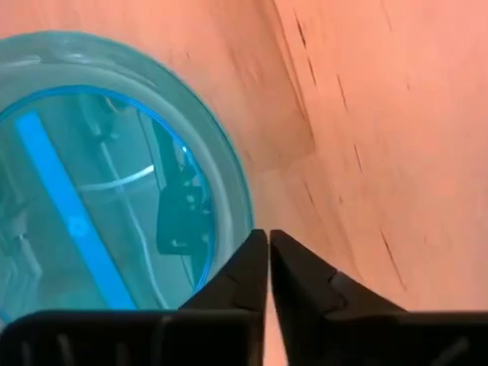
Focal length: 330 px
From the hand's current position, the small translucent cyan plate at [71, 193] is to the left.
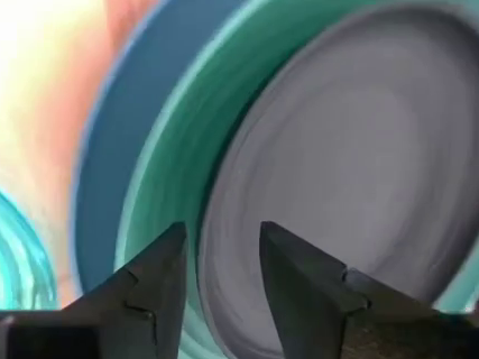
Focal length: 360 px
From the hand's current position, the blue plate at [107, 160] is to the left.
